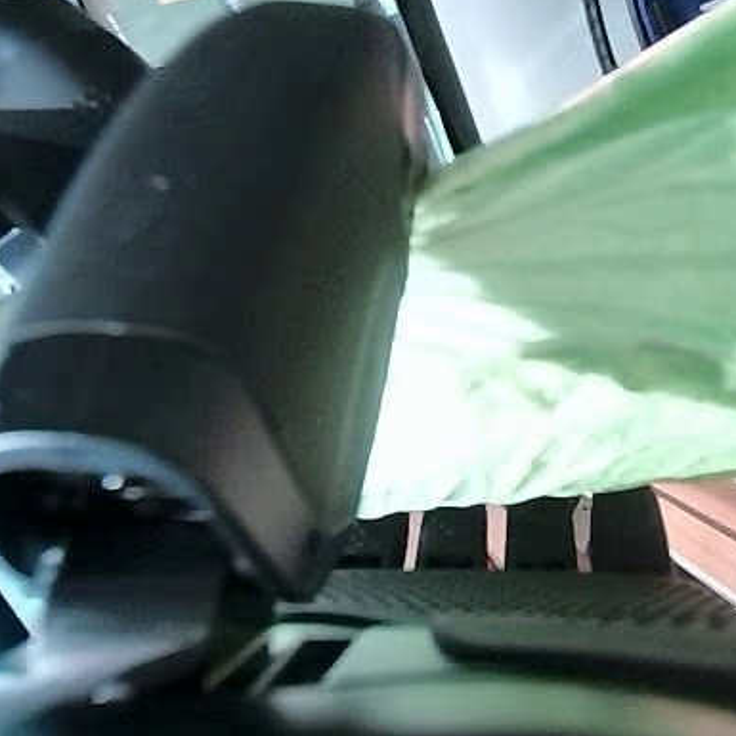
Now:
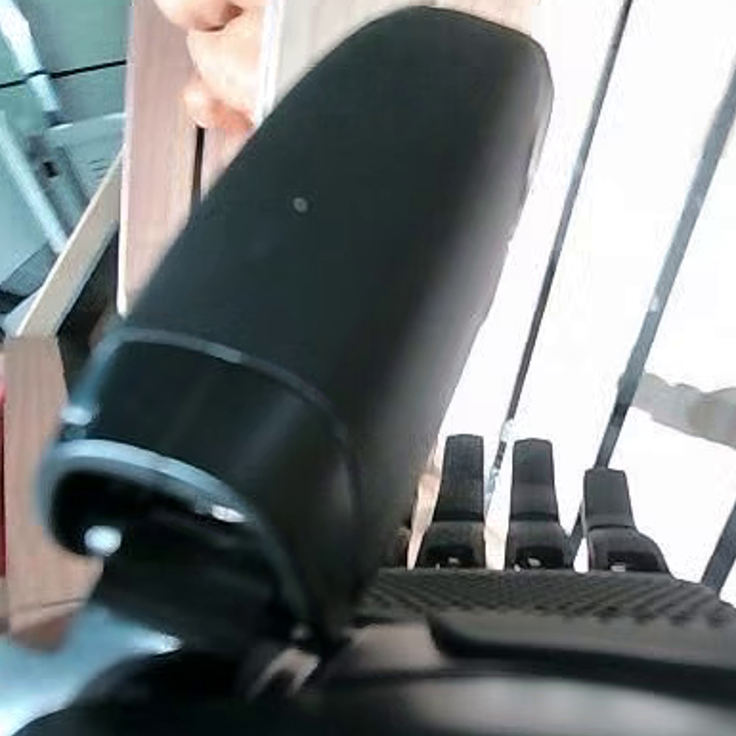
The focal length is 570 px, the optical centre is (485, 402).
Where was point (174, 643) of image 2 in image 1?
moved
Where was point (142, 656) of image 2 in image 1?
moved
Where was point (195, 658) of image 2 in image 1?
on the gripper
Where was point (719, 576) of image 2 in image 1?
out of view
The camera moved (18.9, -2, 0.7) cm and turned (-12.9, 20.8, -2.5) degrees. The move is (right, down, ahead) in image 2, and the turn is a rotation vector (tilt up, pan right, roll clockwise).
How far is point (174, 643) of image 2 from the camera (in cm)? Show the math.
In image 1: it moved, so can't triangulate
Depth ≈ 5.0 cm
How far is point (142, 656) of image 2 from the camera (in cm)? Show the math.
In image 1: it moved, so can't triangulate
Depth ≈ 5.0 cm
